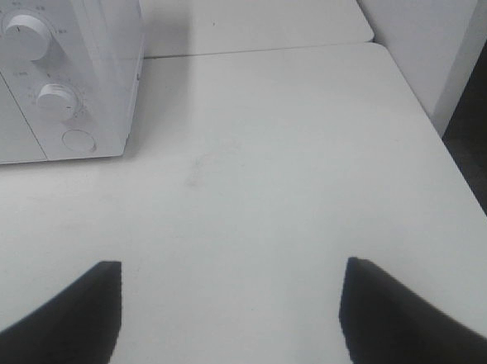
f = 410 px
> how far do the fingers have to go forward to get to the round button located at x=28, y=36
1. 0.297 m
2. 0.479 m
1
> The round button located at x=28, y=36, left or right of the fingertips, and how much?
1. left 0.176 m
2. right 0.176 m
1
